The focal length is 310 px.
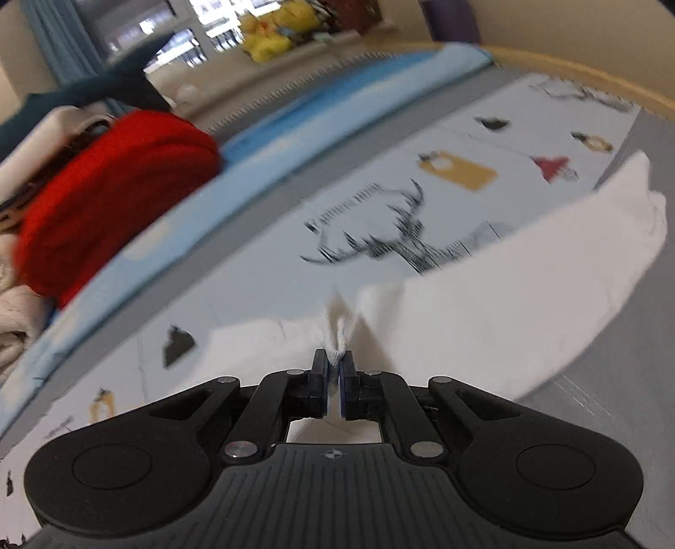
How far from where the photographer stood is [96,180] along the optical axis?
0.478 metres

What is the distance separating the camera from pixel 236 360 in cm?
32.4

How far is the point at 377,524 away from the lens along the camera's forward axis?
3.8cm

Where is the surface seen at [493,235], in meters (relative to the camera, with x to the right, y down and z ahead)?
(0.175, -0.054, 0.313)

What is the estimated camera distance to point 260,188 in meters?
0.531

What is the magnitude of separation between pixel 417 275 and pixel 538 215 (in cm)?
17.1

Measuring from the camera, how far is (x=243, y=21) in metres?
0.959

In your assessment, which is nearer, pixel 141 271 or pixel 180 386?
pixel 180 386

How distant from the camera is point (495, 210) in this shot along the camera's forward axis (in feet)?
1.095

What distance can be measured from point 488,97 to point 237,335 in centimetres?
66.1

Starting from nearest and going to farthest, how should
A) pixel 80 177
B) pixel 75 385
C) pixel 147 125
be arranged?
pixel 75 385, pixel 80 177, pixel 147 125

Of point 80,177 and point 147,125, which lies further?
point 147,125

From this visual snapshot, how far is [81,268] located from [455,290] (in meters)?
0.764

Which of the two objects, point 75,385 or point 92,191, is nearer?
point 75,385

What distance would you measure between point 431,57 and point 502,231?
2.411 feet

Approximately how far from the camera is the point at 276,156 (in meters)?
0.576

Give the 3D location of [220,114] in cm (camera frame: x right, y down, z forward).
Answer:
(-42.6, -63.0, 99.3)

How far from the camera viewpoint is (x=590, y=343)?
200 millimetres

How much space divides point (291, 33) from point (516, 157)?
1.112 meters

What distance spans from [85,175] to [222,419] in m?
0.660

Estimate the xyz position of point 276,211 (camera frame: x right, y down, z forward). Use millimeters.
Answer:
(-92, -114, 482)

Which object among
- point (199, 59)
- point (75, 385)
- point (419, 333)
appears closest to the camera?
point (419, 333)

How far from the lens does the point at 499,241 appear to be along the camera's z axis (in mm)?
305
